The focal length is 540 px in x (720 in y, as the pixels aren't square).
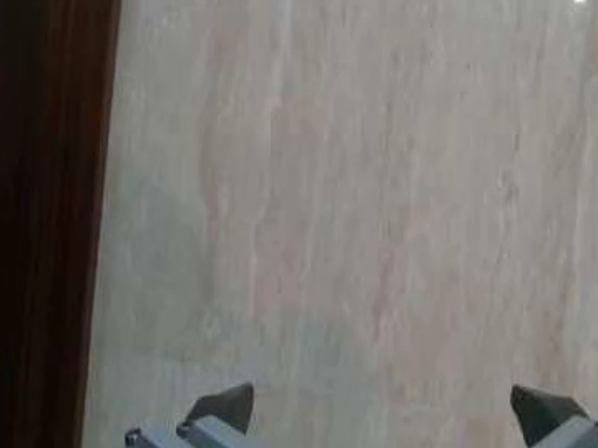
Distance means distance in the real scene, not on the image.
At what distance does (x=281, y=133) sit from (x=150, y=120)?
0.11 meters

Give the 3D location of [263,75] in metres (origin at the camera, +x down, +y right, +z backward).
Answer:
(-0.097, -0.029, -0.475)

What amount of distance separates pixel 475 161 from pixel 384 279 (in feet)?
0.38

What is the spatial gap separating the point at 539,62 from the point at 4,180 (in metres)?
0.54

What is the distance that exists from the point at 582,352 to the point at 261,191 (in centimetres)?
31.7

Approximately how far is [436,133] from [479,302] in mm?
123

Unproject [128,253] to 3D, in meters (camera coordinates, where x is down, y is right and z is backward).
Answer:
(0.019, -0.147, -0.490)

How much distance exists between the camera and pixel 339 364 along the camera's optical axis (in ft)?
1.60

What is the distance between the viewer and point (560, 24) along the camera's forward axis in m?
0.46

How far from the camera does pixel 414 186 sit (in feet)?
1.56

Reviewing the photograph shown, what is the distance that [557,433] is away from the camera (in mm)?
155

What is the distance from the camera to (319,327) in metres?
0.49

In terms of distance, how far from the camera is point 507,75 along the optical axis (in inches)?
18.31

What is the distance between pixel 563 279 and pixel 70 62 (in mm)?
453

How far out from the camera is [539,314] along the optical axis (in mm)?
477

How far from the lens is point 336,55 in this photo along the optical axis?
471 mm

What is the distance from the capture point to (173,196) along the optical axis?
486 millimetres

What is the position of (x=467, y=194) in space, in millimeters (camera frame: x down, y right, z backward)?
(-20, 154, -474)
